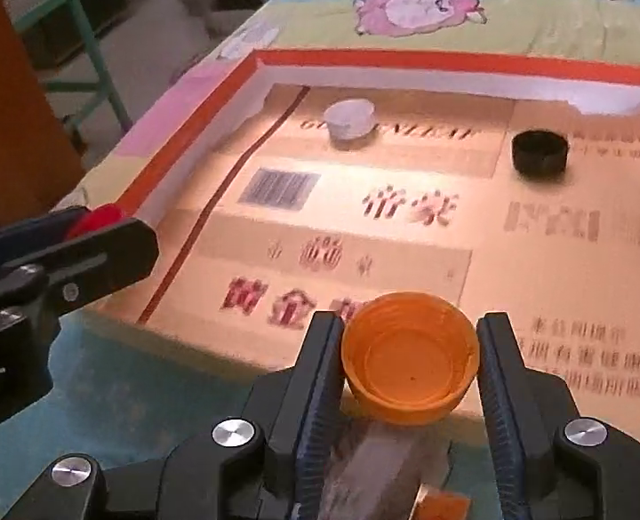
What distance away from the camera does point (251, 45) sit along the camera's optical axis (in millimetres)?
464

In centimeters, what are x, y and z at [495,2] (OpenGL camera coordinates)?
(15.1, 22.7, -42.9)

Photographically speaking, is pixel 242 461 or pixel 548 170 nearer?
pixel 242 461

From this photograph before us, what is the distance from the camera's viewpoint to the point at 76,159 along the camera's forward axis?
1.245ft

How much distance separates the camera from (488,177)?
0.892 ft

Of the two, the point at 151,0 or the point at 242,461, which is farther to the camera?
the point at 151,0

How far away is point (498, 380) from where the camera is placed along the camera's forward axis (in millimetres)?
97

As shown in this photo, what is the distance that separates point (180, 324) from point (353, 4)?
367mm

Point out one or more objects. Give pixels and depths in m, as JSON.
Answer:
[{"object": "orange bottle cap", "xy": [410, 363], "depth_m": 0.123}, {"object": "printed packet", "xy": [355, 519], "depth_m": 0.169}]

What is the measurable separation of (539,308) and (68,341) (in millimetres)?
235

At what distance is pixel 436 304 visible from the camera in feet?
0.402

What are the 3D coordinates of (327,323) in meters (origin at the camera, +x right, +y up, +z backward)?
(0.001, -0.014, -0.120)

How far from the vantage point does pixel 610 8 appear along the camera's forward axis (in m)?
0.387

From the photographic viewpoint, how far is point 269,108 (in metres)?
0.376

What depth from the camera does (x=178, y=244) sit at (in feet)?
0.978

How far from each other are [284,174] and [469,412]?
184mm

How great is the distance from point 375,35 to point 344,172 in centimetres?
19.1
